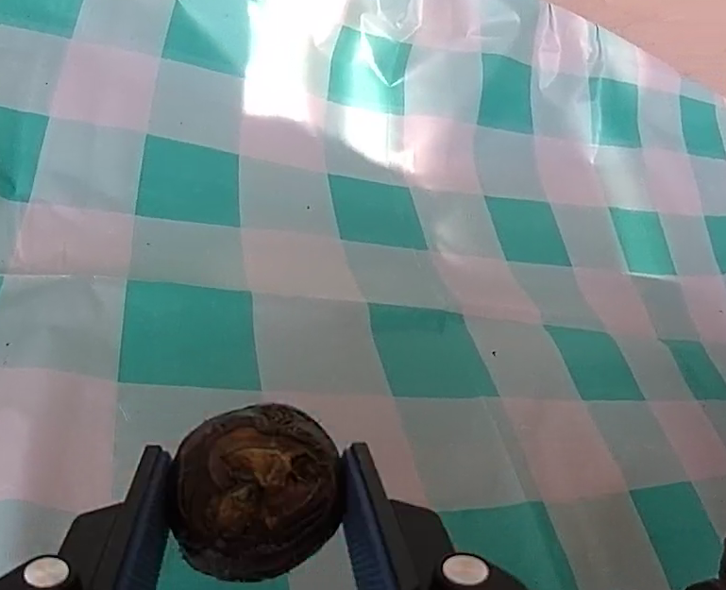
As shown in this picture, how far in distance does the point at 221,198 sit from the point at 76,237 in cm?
8.5

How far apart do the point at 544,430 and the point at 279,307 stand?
13.8cm

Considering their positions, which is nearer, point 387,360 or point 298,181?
point 387,360

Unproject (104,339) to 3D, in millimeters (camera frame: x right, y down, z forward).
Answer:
(-102, 17, 215)

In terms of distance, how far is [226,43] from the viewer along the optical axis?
33.6 centimetres

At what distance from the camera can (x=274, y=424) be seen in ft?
0.373

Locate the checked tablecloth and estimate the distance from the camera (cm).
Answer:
(187, 227), 28.9 cm

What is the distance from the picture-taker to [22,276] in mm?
225

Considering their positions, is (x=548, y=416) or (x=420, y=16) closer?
(x=548, y=416)

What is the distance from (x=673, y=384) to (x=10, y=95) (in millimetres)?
431

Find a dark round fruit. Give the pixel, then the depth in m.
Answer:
(256,497), 0.101 m

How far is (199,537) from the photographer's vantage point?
3.94 inches

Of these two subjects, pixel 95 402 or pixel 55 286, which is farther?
pixel 55 286

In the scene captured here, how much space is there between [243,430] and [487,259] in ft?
0.901

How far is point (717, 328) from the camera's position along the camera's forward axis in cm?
40.6

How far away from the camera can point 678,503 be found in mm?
252

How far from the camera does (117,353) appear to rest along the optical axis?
0.213 m

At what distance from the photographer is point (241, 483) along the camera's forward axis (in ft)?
0.334

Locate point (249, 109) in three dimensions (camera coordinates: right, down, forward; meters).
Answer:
(-0.068, -0.116, 0.346)
